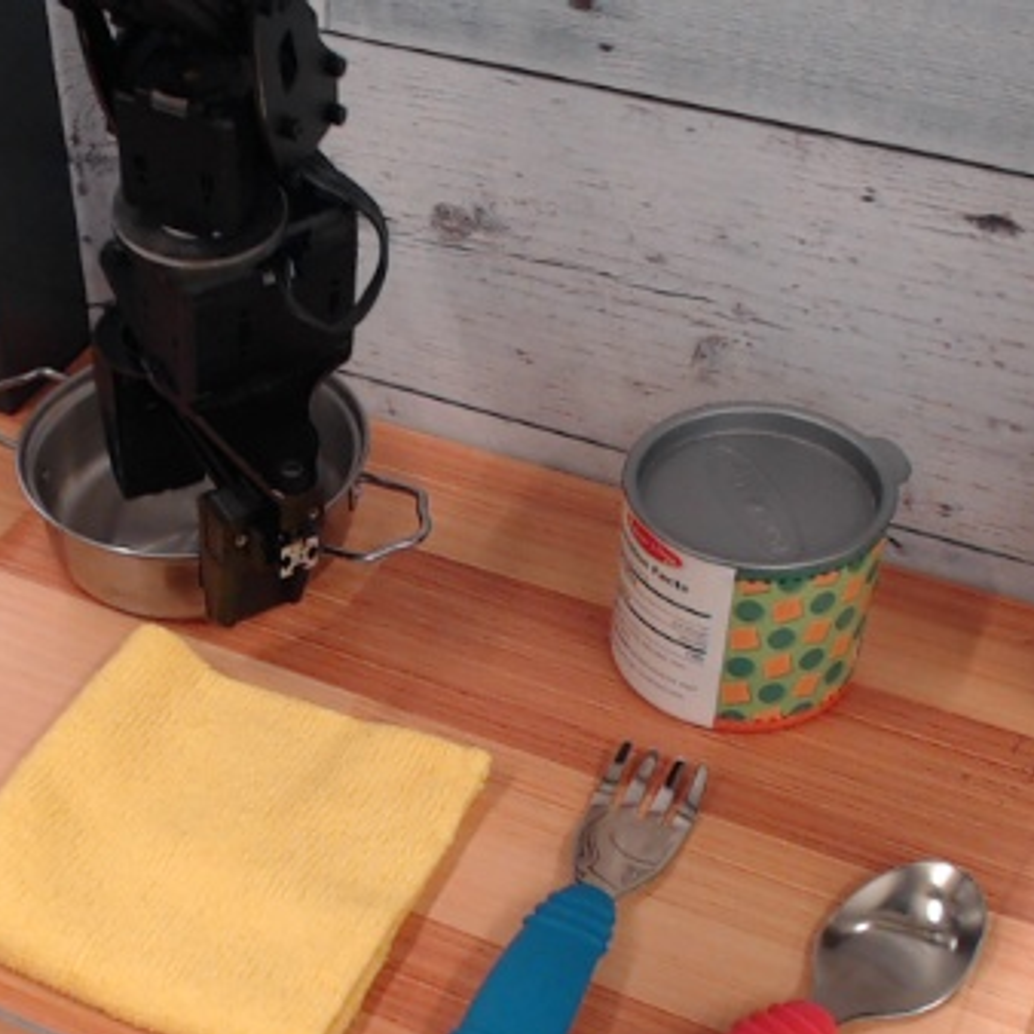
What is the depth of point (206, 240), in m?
0.414
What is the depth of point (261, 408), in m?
0.447
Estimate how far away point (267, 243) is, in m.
0.417
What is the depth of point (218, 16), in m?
0.357
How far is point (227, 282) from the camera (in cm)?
42.5
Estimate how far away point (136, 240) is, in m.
0.413
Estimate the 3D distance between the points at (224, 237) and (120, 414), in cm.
9.2
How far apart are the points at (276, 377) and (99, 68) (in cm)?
8.7
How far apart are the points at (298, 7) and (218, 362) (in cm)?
8.8
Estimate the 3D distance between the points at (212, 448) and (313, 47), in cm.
10.5
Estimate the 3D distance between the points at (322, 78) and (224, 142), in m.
0.032
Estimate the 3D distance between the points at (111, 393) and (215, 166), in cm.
10.0
